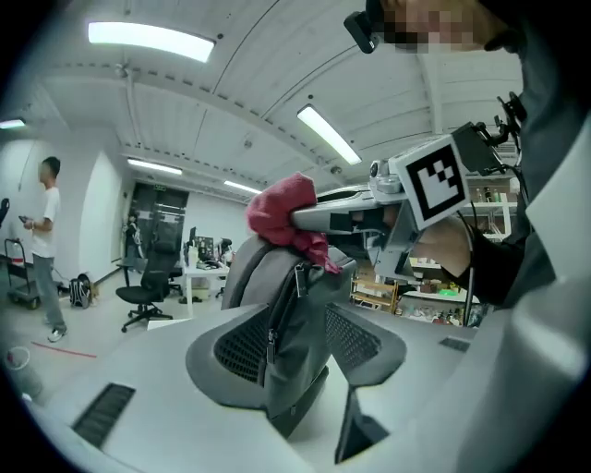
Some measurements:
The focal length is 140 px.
**Determine whether pixel (318, 109) is positioned farther from the camera than pixel (171, 277).**
no

**What distance separates pixel (268, 244) from the camera?**
17.0 centimeters

**What's the z-distance of pixel (278, 225) from the camera?**
17.1 centimeters

**Tell me how far into the scene pixel (322, 245) sits, measured from the camera.**
16.9 centimeters

**Would you say pixel (386, 261) is behind pixel (382, 157), depth-wise, from the camera's view?**
no

**Please determine how far apart pixel (382, 157) and pixel (322, 245) are.**
303.5 centimeters

**Could you work out the distance between pixel (386, 261) and pixel (278, 225)?**
14.1 centimeters

